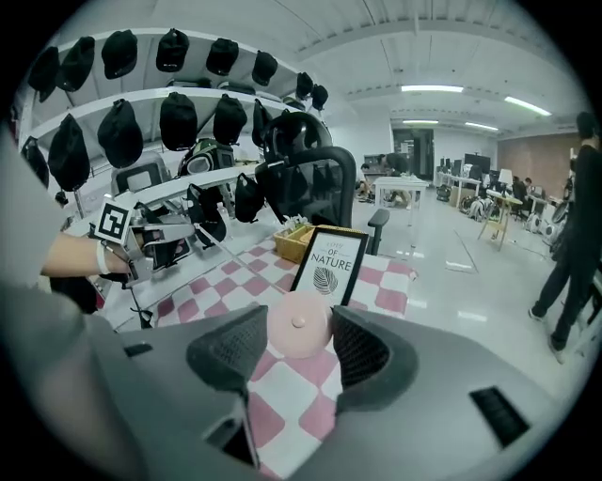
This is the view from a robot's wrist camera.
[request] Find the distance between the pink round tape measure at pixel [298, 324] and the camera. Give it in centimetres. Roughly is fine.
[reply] 10 centimetres or so.
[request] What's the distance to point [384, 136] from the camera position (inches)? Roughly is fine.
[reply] Roughly 129 inches from the viewpoint.
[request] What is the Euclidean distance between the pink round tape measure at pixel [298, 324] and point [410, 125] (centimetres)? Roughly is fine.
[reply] roughly 535 centimetres
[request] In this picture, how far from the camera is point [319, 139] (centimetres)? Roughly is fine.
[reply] It's about 42 centimetres away.
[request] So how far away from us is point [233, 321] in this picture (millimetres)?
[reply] 73 millimetres from the camera.
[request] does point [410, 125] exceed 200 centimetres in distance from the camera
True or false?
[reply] True
